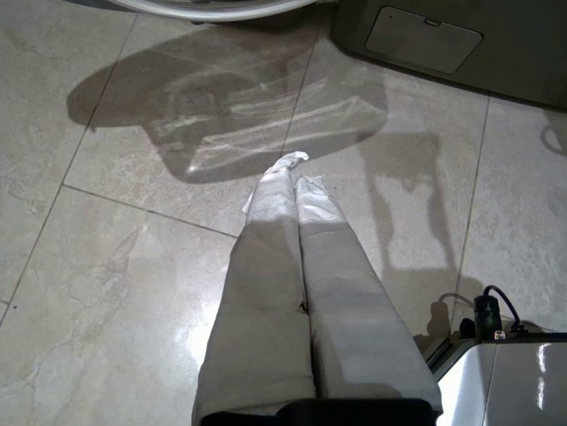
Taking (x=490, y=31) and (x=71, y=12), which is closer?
(x=490, y=31)

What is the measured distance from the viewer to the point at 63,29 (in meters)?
0.781

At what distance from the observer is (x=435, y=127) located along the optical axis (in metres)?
0.803

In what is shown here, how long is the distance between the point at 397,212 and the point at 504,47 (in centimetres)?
30.0

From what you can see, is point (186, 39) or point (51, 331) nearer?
point (51, 331)

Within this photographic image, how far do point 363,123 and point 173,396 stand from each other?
1.788 ft

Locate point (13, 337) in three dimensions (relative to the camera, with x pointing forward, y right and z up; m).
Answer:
(0.642, -0.411, -0.190)

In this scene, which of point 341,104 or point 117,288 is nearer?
point 117,288

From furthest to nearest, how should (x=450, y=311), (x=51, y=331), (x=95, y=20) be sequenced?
1. (x=95, y=20)
2. (x=450, y=311)
3. (x=51, y=331)

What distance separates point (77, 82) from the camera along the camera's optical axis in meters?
0.757

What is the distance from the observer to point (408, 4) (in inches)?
26.10

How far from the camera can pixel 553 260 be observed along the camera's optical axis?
29.90 inches

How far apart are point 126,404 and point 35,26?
0.679 meters

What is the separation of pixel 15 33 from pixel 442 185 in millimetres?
812

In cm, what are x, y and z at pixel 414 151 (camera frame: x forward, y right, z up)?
(78.8, 22.8, 10.7)

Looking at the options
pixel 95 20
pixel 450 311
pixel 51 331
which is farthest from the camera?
pixel 95 20

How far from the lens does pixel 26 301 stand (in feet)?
2.157

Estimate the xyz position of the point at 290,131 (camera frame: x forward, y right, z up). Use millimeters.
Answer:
(774, 12, 143)

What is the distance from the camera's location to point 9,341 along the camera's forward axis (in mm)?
641

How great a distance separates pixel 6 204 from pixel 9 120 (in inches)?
6.00

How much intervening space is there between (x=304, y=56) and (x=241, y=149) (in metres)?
0.219

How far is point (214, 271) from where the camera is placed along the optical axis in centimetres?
69.9

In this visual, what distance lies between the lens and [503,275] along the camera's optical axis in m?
0.745
